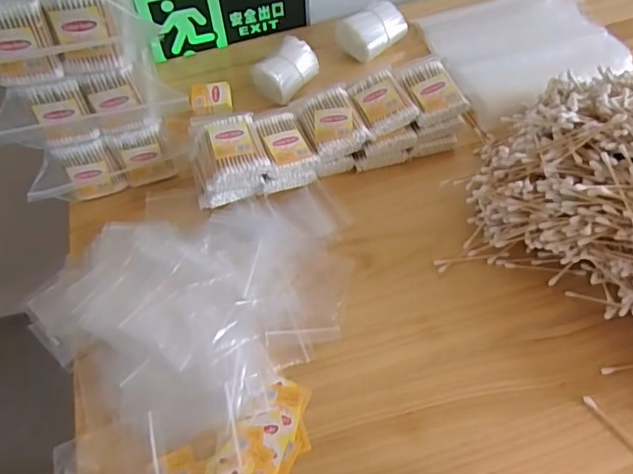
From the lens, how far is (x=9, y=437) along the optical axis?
110.2cm

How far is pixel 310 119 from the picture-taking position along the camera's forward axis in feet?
1.86

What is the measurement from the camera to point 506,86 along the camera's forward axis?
601 mm

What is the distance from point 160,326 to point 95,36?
254 millimetres

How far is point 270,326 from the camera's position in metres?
0.48

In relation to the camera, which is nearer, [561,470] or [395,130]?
[561,470]

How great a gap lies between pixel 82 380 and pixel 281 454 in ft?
0.63

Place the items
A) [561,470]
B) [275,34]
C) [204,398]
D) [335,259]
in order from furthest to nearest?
[275,34] > [335,259] > [204,398] > [561,470]

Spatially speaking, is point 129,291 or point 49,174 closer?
point 129,291

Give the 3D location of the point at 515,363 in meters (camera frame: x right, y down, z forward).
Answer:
(0.167, 0.106, 0.461)

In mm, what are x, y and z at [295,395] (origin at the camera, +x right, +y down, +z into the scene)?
(-18, 134, 461)

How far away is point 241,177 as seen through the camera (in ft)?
1.71

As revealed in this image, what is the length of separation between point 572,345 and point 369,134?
0.888 feet

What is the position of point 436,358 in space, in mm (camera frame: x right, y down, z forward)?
(103, 104, 469)

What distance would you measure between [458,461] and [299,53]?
18.58 inches

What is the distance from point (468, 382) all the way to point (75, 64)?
43.8cm

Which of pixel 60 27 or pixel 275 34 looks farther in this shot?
pixel 275 34

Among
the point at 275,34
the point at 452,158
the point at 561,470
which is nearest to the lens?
the point at 561,470

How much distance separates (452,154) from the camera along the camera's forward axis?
1.971ft

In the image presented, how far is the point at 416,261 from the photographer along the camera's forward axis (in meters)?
0.52

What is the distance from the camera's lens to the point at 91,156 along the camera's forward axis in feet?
1.80

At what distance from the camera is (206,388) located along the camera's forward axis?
451 millimetres

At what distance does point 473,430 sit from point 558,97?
1.049 feet
